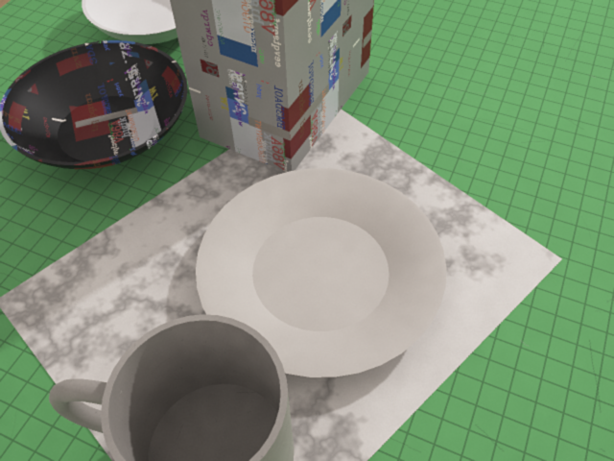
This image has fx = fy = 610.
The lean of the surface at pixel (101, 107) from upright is 90°.
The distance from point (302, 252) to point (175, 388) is 11.8 centimeters.
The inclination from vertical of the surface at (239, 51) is 0°.
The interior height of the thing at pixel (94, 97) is 2.9 centimeters.
